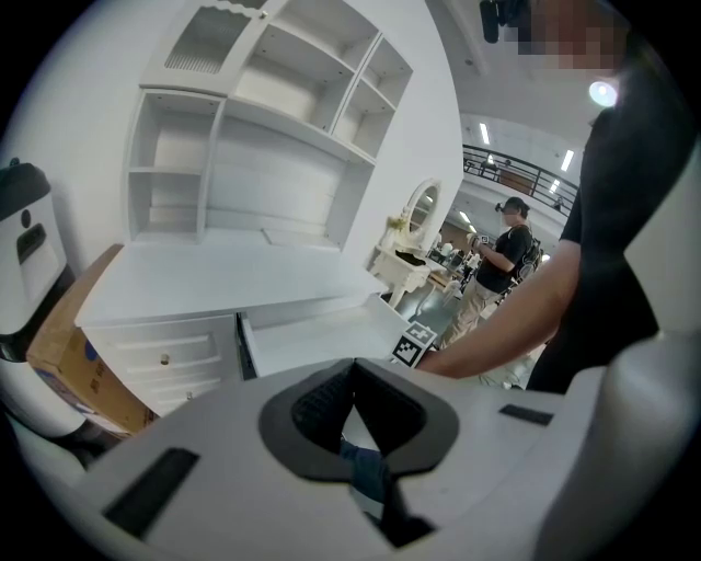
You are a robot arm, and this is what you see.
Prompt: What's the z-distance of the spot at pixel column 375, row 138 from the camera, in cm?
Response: 69.9 cm.

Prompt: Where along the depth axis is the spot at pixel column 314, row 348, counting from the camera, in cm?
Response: 47.9 cm.

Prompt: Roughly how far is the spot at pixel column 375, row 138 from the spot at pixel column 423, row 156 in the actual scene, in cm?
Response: 81.3 cm.

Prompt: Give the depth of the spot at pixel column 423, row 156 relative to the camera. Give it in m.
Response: 1.205 m.

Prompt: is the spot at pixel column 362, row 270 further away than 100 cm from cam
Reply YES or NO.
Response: NO.

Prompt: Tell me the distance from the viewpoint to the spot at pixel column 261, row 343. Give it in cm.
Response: 41.8 cm.

